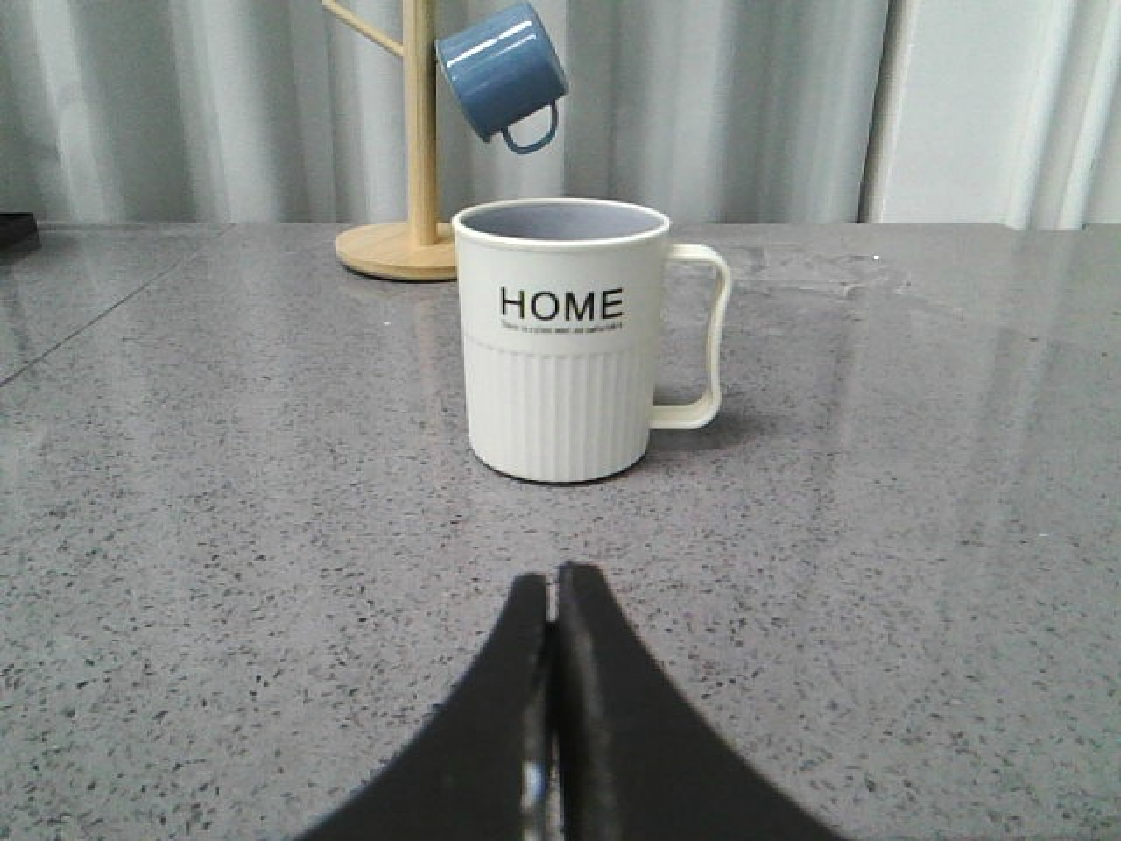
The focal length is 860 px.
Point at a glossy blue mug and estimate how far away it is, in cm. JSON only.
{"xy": [505, 72], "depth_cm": 55.3}
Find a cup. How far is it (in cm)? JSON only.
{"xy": [563, 342], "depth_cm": 30.8}
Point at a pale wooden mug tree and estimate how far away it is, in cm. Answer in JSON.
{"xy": [415, 158], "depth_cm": 60.5}
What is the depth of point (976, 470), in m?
0.35
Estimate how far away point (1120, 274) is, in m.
0.63
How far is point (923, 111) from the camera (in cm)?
72.7
